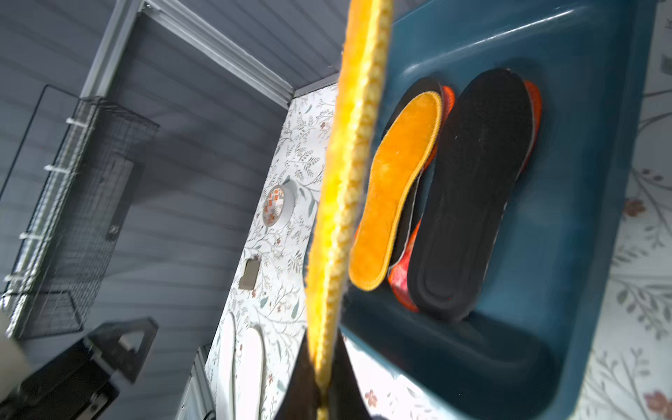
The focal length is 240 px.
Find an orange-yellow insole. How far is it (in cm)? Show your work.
Location: (404, 149)
Edges: (355, 284), (425, 92)
Size in the image = √((425 − 355)² + (284 − 92)²) = 204 px
Actual size ≈ 23.3 cm
Depth = focal length × actual size ÷ size in the image = 240 × 23.3 ÷ 204 = 27.4 cm
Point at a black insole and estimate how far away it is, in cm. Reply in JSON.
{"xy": [486, 133], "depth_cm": 22.1}
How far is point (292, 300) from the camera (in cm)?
41.5
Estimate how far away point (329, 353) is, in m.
0.070
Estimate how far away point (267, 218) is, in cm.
52.6
